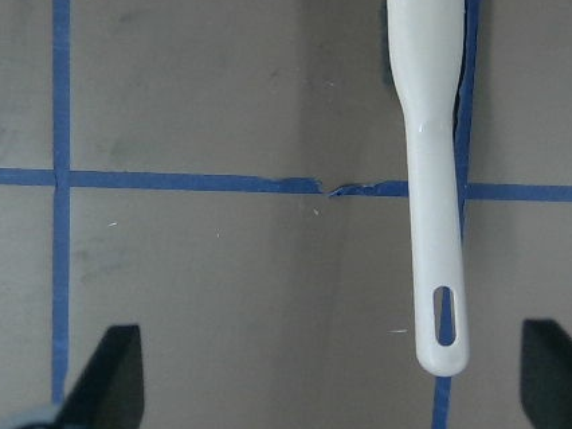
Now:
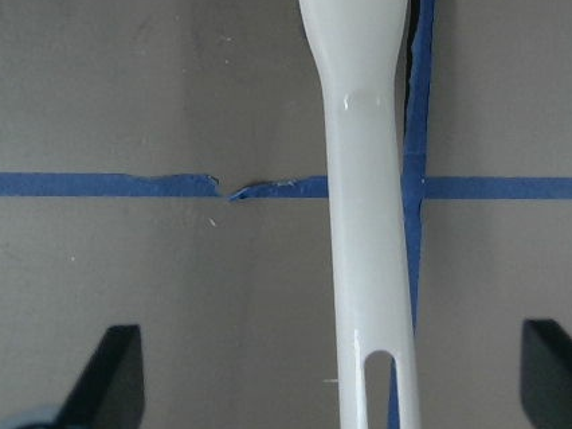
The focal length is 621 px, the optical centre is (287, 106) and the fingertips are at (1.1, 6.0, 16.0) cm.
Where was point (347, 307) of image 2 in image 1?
[421, 258]
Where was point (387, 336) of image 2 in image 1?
[448, 277]
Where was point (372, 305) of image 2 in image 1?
[438, 257]
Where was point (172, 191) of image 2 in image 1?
[289, 189]
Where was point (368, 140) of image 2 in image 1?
[436, 153]
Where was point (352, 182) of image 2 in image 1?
[426, 180]
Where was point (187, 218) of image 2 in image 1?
[298, 208]
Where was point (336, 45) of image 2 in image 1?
[415, 88]
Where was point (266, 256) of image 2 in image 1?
[353, 237]
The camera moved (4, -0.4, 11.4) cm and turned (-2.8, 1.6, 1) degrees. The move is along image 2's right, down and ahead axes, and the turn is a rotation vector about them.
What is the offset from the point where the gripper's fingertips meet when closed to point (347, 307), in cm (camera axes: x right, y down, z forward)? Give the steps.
In image 1: (421, 258)
Lens distortion: small
Without the rotation = (421, 258) rotated by (2.8, -1.6, -1) degrees = (404, 223)
Parallax in y = 223 - 307 = -84 px
Pixels from centre = 223 - 106 = 117 px
Depth = (focal length × move down - pixels from centre × move ahead) / parallax = (621 × (-0.4) - 117 × 11.4) / (-84) = (-248.4 - 1333.8) / (-84) = -1582.2 / (-84) = 18.8 cm
Right of the camera = (x - centre x) × depth / focal length = (347 - 287) × 18.8 / 621 = 1.8 cm
Down from the camera = (y - centre y) × depth / focal length = (307 - 106) × 18.8 / 621 = 6.1 cm
From the fingertips = (right, down, depth) - fingertips = (1.8, 6.1, 18.8) - (1.1, 6.0, 16.0) = (0.7, 0.1, 2.8) cm
Between the fingers? no
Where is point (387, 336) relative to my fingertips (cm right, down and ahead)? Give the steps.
In image 1: (448, 277)
Lens distortion: small
Without the rotation = (448, 277) rotated by (2.8, -1.6, -1) degrees = (430, 241)
Parallax in y = 241 - 336 = -95 px
Pixels from centre = 241 - 106 = 135 px
Depth = (focal length × move down - pixels from centre × move ahead) / parallax = (621 × (-0.4) - 135 × 11.4) / (-95) = (-248.4 - 1539) / (-95) = -1787.4 / (-95) = 18.8 cm
Right of the camera = (x - centre x) × depth / focal length = (387 - 287) × 18.8 / 621 = 3.0 cm
Down from the camera = (y - centre y) × depth / focal length = (336 - 106) × 18.8 / 621 = 7.0 cm
From the fingertips = (right, down, depth) - fingertips = (3.0, 7.0, 18.8) - (1.1, 6.0, 16.0) = (1.9, 1.0, 2.8) cm
Between the fingers? no
